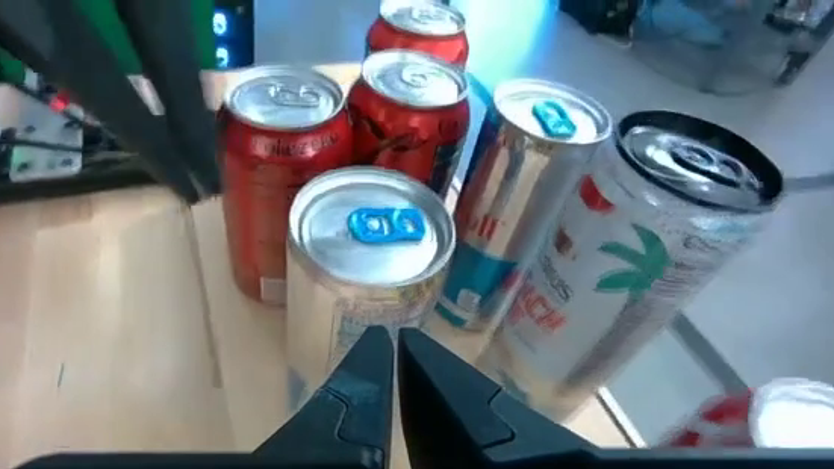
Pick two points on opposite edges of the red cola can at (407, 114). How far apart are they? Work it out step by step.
True span ≈ 5.9 cm
Edges: (350, 95), (465, 134)
Apparent span = sqrt((465 - 350)^2 + (134 - 95)^2) = 121 px
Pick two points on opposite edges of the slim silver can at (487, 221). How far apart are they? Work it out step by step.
True span ≈ 13.3 cm
Edges: (437, 306), (567, 87)
Apparent span = sqrt((567 - 437)^2 + (306 - 87)^2) = 255 px
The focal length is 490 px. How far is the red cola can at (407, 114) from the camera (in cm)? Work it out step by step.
Distance from the camera = focal length * true span / apparent span = 490 * 5.9 / 121 = 23.9 cm
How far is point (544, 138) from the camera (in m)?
0.20
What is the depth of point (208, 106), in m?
0.10
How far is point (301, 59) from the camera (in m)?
2.31
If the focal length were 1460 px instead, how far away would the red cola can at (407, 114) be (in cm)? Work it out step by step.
Distance from the camera = focal length * true span / apparent span = 1460 * 5.9 / 121 = 71.2 cm
